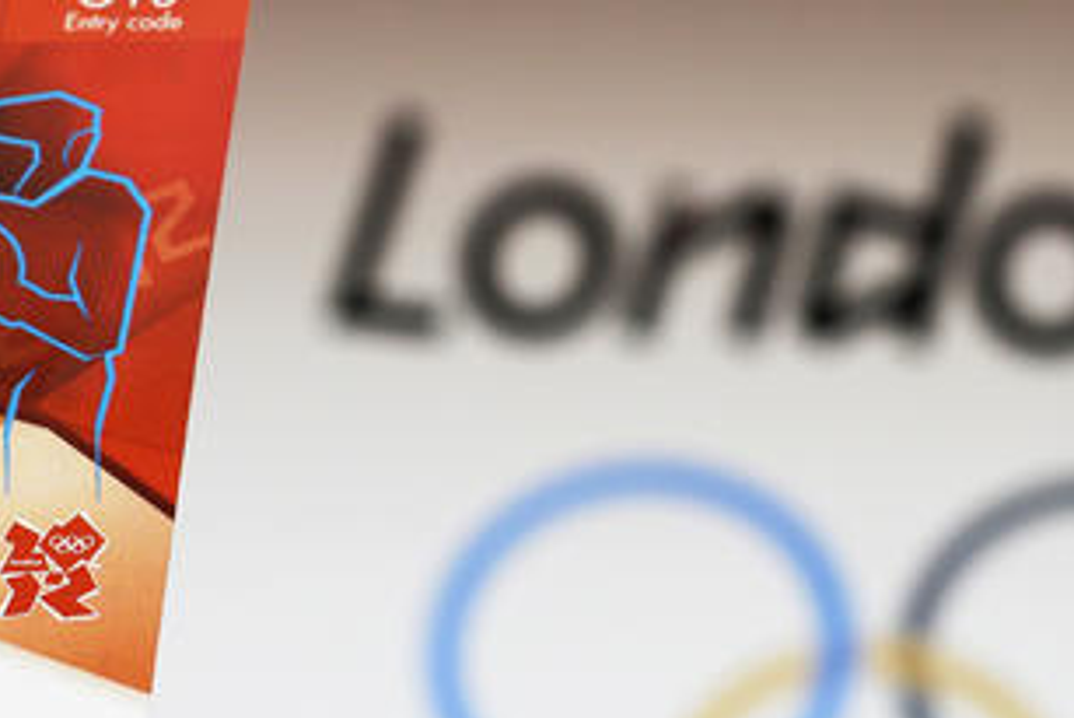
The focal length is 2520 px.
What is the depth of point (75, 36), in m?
1.06
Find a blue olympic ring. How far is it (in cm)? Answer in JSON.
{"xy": [627, 488], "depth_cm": 151.7}
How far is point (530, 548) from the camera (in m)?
1.52
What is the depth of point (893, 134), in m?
1.56
